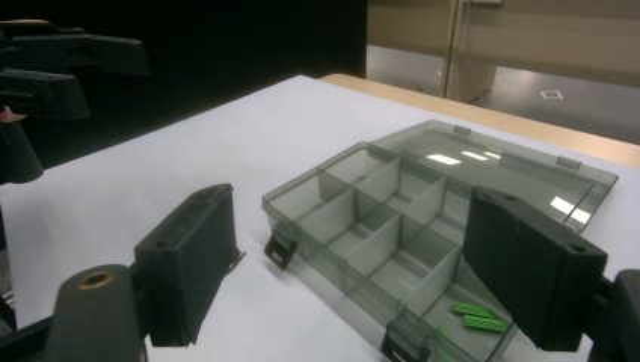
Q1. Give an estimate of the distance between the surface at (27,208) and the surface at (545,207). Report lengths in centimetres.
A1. 53.2 cm.

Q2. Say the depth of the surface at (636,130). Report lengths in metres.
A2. 1.502 m.

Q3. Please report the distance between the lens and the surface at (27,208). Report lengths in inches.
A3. 14.3 in.

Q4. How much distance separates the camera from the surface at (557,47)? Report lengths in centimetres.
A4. 108.2 cm.

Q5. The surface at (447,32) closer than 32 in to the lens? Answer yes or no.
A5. No.

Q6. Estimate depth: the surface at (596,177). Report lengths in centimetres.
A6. 31.0 cm.

